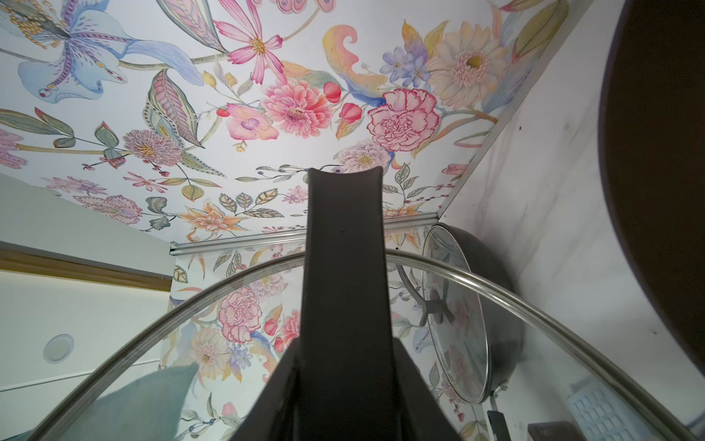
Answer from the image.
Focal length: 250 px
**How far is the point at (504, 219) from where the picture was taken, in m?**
0.417 metres.

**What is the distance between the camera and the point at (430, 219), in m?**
0.827 metres.

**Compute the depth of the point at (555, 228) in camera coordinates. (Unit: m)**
0.311 metres.

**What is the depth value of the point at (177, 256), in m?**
0.911 metres.

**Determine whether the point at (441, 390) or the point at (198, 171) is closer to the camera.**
The point at (198, 171).

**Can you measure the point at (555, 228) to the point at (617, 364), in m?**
0.139 metres.

